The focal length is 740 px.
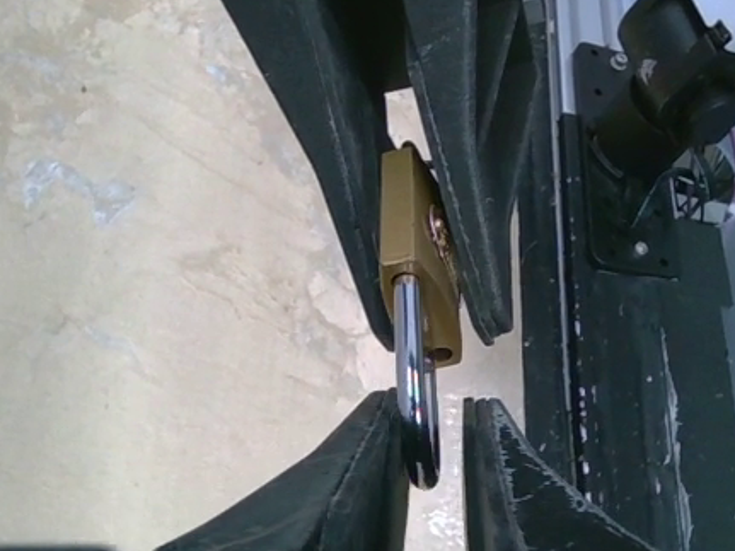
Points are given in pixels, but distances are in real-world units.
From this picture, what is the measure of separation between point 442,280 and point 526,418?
12.01 inches

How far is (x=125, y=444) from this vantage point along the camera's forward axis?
37.8cm

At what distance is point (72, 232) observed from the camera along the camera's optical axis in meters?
0.421

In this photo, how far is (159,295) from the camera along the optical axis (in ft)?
1.360

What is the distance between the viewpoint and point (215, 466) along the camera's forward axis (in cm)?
38.2

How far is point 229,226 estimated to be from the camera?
44.3 centimetres

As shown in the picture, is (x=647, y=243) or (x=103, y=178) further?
(x=647, y=243)

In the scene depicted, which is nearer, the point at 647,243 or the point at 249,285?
the point at 249,285

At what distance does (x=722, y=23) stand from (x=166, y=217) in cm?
32.7

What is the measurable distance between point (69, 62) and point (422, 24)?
384mm

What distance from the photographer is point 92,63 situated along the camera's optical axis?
1.545 ft

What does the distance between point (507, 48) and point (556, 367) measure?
0.312 meters

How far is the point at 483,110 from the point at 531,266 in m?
0.334

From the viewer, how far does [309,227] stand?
45.3 centimetres

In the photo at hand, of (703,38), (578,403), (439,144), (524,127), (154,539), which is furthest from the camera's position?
(578,403)

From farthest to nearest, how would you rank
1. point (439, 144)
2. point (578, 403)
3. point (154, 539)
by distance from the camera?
1. point (578, 403)
2. point (154, 539)
3. point (439, 144)

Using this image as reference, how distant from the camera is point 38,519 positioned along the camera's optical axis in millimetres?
356

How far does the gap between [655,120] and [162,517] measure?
36.7 centimetres

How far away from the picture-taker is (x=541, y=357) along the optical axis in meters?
0.449

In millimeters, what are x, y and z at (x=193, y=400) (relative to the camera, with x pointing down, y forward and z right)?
(64, 394, -87)

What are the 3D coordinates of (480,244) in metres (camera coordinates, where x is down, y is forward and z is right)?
(-0.006, 0.151, 0.024)

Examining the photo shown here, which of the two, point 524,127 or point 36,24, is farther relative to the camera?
point 36,24

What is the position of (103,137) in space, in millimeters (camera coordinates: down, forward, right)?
(-79, 450, -150)
